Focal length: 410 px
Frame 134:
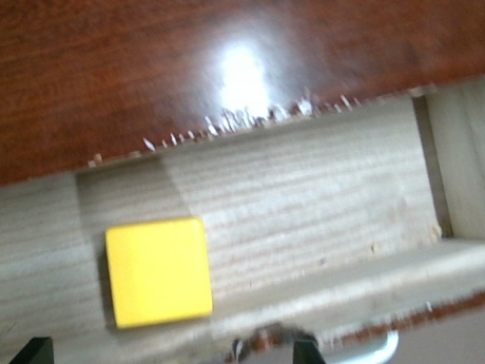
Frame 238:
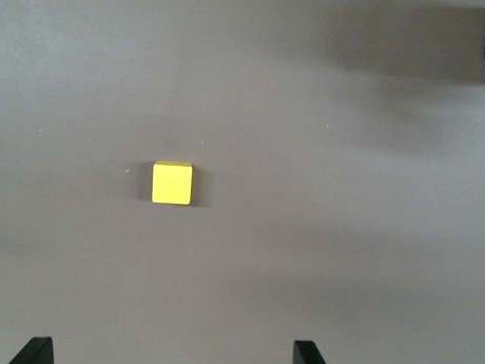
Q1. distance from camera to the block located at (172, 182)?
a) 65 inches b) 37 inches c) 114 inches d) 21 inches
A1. d

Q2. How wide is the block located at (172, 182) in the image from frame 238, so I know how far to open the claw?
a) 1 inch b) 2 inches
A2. b

